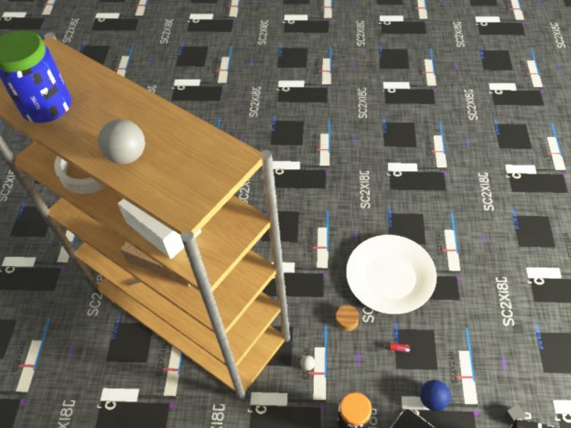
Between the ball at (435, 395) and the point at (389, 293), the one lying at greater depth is the point at (389, 293).
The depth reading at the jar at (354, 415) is 42.1 in.
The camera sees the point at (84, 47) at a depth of 72.6 in.
